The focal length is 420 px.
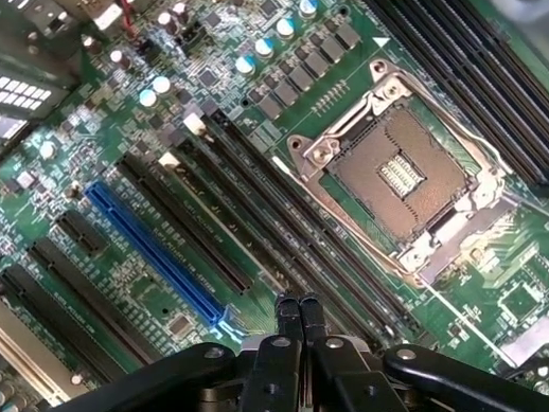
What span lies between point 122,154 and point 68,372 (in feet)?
0.376

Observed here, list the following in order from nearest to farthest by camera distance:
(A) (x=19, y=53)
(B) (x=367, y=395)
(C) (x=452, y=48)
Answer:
(B) (x=367, y=395) → (A) (x=19, y=53) → (C) (x=452, y=48)

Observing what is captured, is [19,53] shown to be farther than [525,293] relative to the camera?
No

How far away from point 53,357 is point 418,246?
19.2 centimetres

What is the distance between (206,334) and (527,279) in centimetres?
16.7

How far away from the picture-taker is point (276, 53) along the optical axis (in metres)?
0.204

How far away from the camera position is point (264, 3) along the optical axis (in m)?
0.202

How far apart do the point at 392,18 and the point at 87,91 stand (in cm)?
15.4

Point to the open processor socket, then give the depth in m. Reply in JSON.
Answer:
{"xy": [406, 172], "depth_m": 0.209}

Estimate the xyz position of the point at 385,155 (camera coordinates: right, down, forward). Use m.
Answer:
(0.055, -0.025, 0.207)

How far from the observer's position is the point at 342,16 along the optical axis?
0.663 feet

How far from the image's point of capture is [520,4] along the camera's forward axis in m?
0.196

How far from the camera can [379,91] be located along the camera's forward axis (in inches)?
7.94

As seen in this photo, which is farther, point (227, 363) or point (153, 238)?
point (153, 238)

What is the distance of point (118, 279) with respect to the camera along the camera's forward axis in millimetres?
212

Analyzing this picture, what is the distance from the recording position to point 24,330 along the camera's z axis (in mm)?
208

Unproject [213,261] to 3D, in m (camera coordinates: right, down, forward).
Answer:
(-0.029, 0.026, 0.201)

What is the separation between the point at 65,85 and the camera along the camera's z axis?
197 millimetres
